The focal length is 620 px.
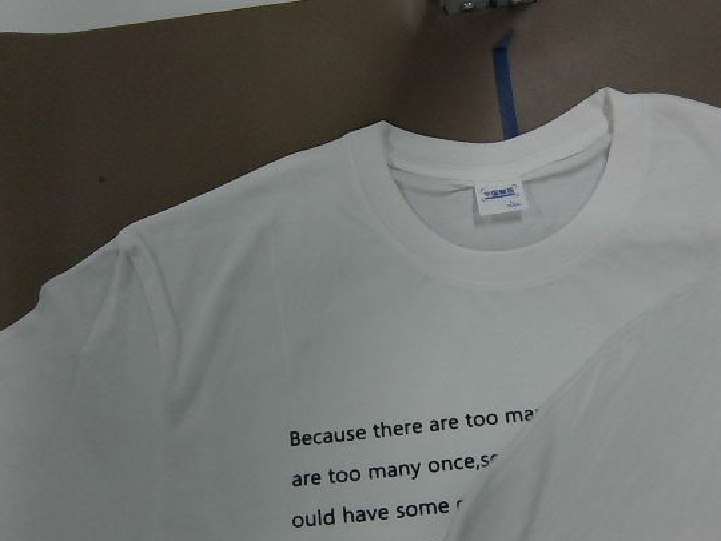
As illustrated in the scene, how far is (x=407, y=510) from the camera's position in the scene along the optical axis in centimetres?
35.3

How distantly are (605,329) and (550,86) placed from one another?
165mm

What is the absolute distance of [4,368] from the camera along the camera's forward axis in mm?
394

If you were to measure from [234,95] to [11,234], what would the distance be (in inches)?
6.89

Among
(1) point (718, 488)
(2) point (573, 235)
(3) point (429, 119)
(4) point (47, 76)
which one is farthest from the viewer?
(4) point (47, 76)

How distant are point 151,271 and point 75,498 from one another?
143 mm

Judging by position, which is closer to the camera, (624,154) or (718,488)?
(718,488)

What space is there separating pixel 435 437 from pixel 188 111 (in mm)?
272

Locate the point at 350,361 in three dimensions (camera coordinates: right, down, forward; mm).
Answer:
(-6, 56, 377)

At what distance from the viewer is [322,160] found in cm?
40.9

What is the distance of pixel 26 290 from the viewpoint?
16.03 inches

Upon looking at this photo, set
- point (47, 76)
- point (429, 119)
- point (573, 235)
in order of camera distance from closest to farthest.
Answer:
point (573, 235) < point (429, 119) < point (47, 76)

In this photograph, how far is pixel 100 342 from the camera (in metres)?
0.393

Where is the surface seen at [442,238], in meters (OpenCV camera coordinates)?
(0.052, -0.020, 0.391)

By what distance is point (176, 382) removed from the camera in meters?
0.383

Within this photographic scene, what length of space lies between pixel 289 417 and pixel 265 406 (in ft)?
0.053

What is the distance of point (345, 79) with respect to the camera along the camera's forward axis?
0.423 m

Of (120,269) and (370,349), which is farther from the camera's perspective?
(120,269)

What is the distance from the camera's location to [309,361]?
379mm

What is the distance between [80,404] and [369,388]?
178 millimetres

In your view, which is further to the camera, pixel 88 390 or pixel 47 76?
pixel 47 76

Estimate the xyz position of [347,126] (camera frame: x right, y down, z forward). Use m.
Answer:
(-0.008, -0.097, 0.415)

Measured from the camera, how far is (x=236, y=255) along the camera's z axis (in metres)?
0.399
